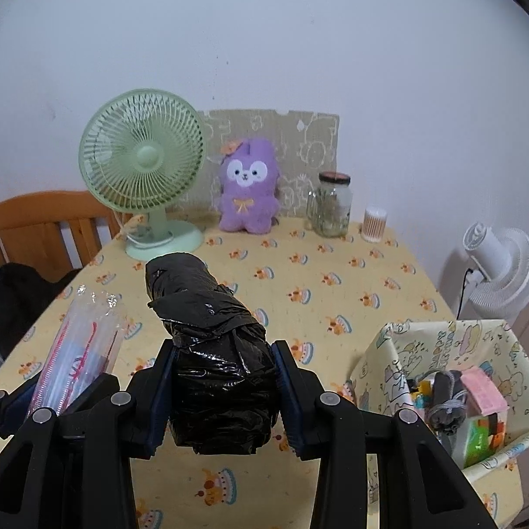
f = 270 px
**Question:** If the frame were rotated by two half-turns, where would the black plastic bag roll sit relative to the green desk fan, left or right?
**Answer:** right

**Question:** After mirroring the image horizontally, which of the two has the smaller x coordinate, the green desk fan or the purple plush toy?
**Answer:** the purple plush toy

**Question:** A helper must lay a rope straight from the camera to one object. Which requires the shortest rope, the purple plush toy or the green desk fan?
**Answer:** the green desk fan

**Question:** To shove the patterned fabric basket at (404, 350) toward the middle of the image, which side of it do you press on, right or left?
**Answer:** right

